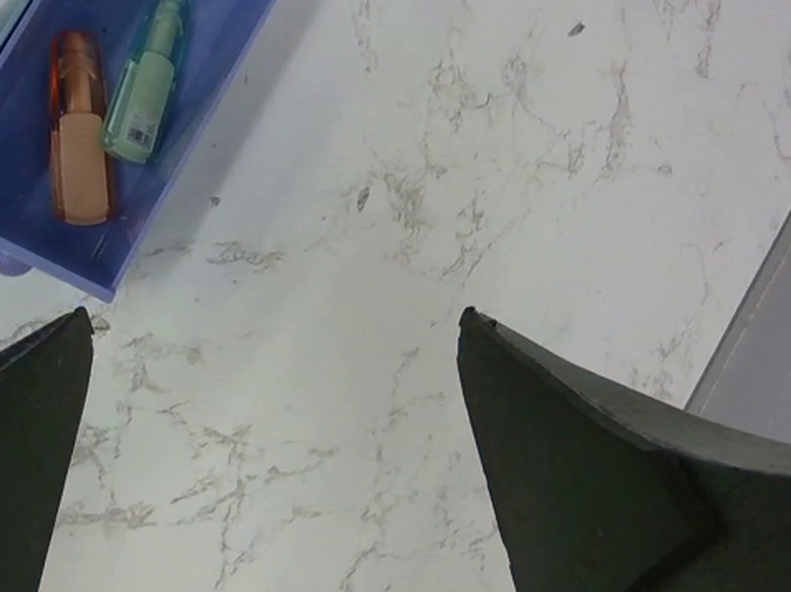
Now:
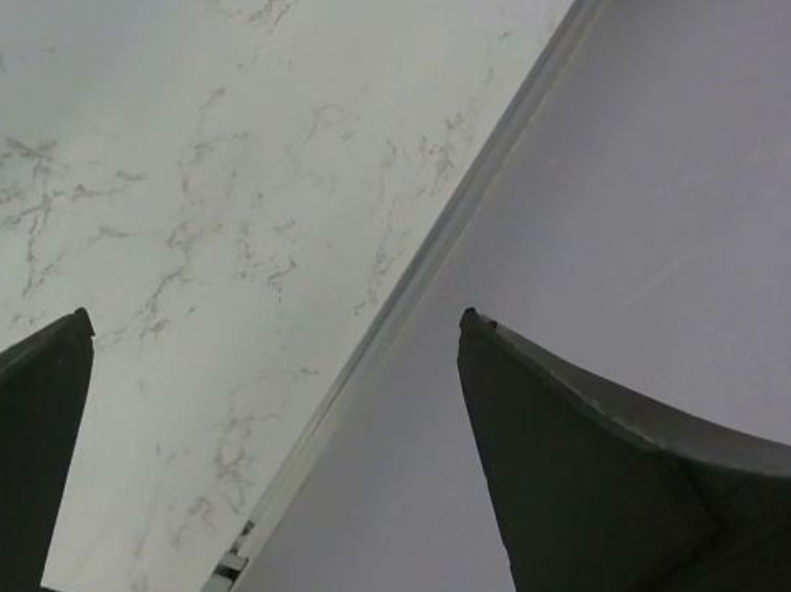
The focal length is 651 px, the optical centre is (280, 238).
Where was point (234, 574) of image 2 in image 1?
out of view
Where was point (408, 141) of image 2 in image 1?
[618, 376]
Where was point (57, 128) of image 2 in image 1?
[251, 412]
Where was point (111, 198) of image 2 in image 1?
[305, 476]
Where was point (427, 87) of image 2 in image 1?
[635, 314]
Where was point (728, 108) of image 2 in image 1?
out of view
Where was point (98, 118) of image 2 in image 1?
[292, 396]
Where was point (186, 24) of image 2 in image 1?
[378, 289]
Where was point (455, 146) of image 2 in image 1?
[672, 374]
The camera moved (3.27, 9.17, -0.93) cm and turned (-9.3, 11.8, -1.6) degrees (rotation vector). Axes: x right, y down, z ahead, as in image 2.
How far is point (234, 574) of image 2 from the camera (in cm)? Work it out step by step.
In image 1: out of view, so can't triangulate
Estimated depth ≈ 49.4 cm
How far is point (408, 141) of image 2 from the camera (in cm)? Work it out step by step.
In image 1: (618, 376)
Lens distortion: small
With the camera's turn undone = (618, 376) rotated by (9.3, -11.8, 1.6) degrees = (455, 268)
Shift in y = 268 − 141 = 127 px
Pixels from centre = 268 − 238 = 30 px
Depth = (focal length × move down − pixels from centre × move ahead) ÷ shift = (651 × 9.17 − 30 × (-0.93)) ÷ 127 = (5969.67 − (-27.9)) ÷ 127 = 5997.57 ÷ 127 = 47.2 cm
